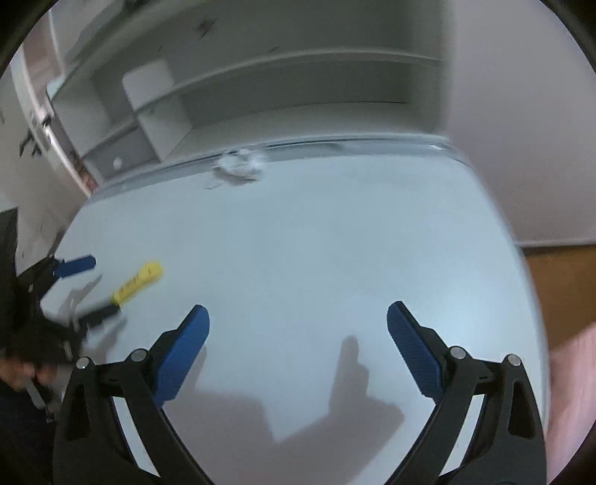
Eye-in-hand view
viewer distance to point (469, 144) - 0.421 meters
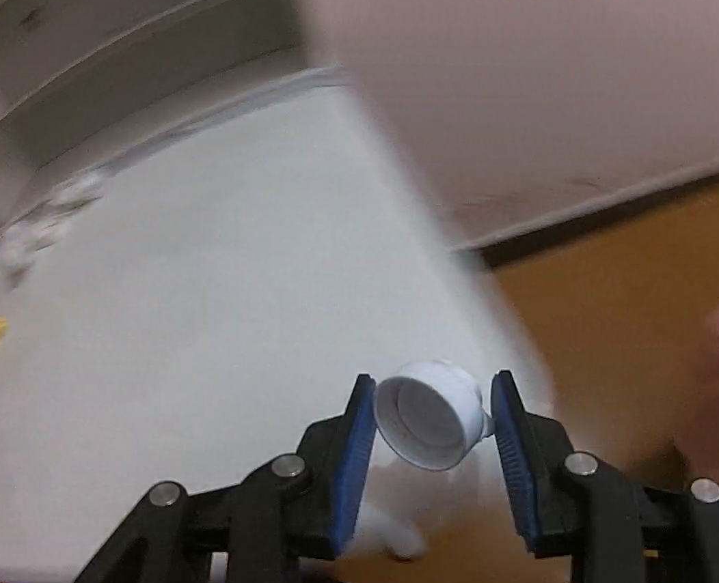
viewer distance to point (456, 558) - 0.627 meters
